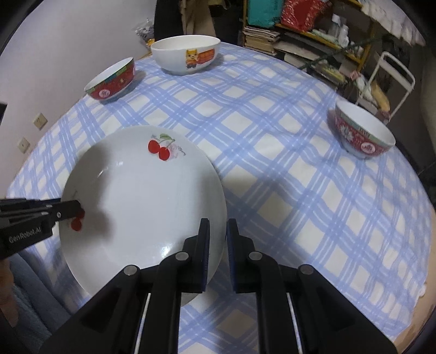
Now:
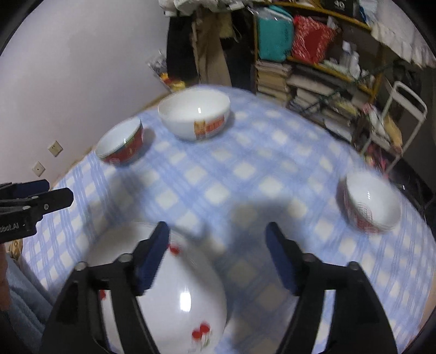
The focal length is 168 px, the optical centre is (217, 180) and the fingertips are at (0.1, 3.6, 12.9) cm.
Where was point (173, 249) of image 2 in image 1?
[162, 153]
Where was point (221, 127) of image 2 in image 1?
[210, 63]
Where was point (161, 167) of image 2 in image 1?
[151, 93]
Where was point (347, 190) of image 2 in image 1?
[338, 111]
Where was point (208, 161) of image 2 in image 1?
[198, 85]
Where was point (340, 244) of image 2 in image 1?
[338, 160]
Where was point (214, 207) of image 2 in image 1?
[205, 117]
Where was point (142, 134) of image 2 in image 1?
[134, 68]
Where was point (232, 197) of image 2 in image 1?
[224, 108]
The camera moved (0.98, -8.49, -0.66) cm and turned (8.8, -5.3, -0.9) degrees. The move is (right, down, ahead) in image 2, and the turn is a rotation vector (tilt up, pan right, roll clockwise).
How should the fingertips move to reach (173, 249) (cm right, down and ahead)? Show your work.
In image 1: (162, 153)
Lens distortion: too large to triangulate
Estimated depth ≈ 18.3 cm
Right of the camera ≈ -5.2 cm
Down from the camera ≈ 8.1 cm
From the fingertips = (right, down, depth) - fingertips = (-5.2, 8.1, 18.3) - (0.1, 3.6, 12.9) = (-5.3, 4.5, 5.4) cm
Between the fingers? no
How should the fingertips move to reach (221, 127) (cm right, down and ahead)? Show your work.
In image 1: (210, 63)
Lens distortion: too large to triangulate
Estimated depth ≈ 29.5 cm
Right of the camera ≈ 0.8 cm
Down from the camera ≈ -9.6 cm
From the fingertips = (right, down, depth) - fingertips = (0.8, -9.6, 29.5) - (0.1, 3.6, 12.9) = (0.7, -13.2, 16.6) cm
Between the fingers? no
